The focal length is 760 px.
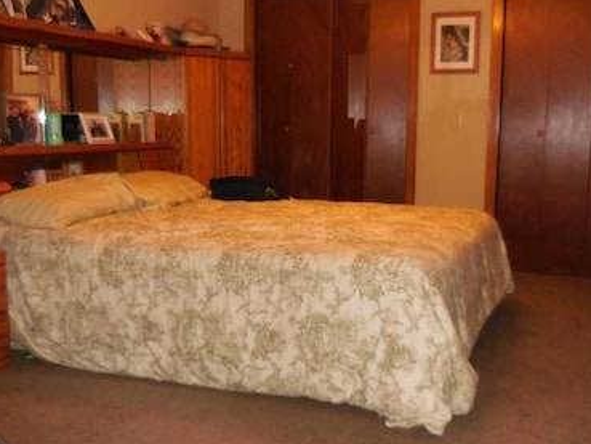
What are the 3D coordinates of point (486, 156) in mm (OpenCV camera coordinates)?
(1439, -494, 5721)

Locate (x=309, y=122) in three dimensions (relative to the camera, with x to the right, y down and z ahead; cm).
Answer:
(12, -80, 613)

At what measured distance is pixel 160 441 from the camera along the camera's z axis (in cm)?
265

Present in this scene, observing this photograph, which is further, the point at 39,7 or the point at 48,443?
the point at 39,7

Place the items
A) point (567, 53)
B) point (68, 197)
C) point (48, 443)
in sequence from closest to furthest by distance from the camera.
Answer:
point (48, 443)
point (68, 197)
point (567, 53)

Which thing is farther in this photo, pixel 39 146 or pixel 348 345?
pixel 39 146

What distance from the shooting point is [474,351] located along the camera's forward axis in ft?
12.0

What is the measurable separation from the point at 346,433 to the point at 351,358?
28 cm

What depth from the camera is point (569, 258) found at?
5.60m

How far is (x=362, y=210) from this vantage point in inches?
165

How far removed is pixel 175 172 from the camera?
5178 millimetres

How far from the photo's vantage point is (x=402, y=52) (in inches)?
230

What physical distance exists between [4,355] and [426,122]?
362 centimetres

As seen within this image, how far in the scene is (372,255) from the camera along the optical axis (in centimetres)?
289

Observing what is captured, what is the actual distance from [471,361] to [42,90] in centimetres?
280

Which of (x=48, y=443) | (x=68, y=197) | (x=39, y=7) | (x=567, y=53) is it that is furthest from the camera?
(x=567, y=53)

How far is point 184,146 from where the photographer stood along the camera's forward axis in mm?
5159

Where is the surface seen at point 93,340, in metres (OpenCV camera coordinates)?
(-0.88, 0.52, 3.31)

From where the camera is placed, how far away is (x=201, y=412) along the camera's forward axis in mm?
2914

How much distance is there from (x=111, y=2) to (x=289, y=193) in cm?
207

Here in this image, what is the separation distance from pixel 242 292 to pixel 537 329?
1908 millimetres

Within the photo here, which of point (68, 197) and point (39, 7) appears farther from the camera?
point (39, 7)

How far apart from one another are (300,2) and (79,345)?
371 centimetres
